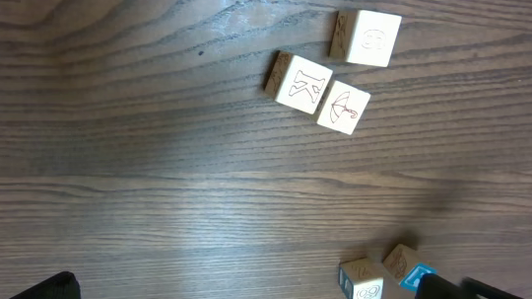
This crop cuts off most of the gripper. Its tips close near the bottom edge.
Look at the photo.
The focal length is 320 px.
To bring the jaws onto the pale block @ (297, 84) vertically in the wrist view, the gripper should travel 3.6 cm up.
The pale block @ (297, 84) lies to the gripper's right.
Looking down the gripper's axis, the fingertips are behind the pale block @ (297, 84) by 13.5 cm.
